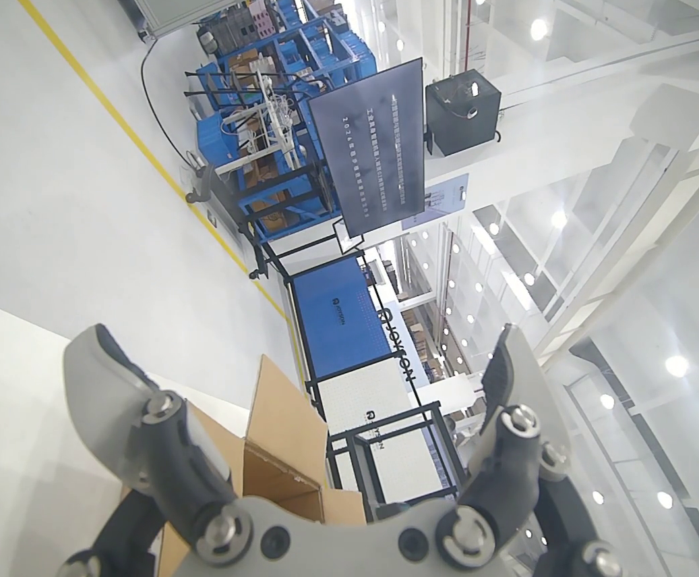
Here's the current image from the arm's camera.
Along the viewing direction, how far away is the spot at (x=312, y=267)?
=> 433 centimetres
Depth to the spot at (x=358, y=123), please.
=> 245 centimetres
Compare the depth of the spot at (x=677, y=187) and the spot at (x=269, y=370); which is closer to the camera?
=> The spot at (x=269, y=370)
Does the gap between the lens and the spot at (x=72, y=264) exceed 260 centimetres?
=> No
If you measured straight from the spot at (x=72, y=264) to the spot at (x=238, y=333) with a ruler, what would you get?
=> 129 centimetres
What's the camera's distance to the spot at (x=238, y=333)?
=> 234 centimetres
